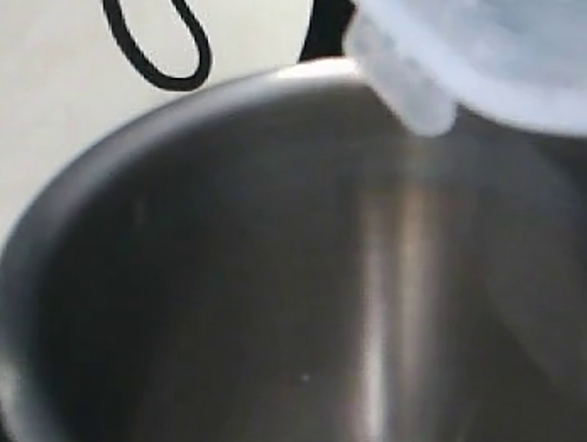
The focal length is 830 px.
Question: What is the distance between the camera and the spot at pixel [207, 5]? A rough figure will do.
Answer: ~447 mm

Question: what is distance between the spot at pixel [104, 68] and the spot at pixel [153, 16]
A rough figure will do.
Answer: ~62 mm

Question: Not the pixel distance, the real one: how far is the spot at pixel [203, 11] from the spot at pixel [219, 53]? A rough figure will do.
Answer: ~54 mm

